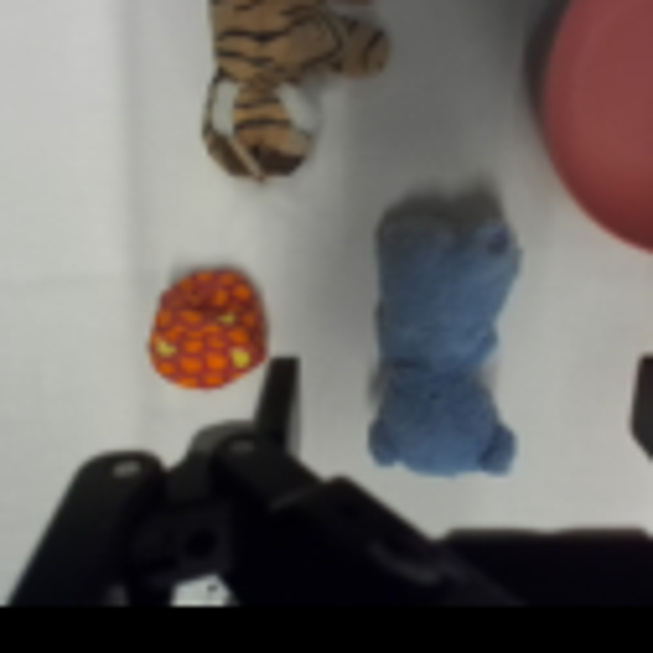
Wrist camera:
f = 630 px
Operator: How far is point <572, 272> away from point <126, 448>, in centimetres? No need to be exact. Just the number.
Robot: 32
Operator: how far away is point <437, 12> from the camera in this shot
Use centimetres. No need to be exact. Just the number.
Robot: 33
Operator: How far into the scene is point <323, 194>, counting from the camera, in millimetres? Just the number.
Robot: 374
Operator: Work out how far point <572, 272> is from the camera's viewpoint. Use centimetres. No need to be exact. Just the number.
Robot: 38
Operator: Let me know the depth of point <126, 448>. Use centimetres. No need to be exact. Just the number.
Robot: 45
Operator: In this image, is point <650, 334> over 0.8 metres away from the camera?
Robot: No
